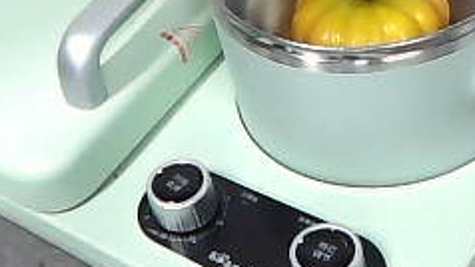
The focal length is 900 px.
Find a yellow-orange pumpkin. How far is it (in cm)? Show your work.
Location: (368, 4)
Opposite edges: (294, 3), (450, 3)
Apparent size = 450 - 294 = 156 px
True size ≈ 7.8 cm
Depth = focal length × true size / apparent size = 900 × 7.8 / 156 = 45.0 cm
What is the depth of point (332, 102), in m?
0.404
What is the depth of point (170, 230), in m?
0.448
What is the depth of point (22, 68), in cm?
51.0
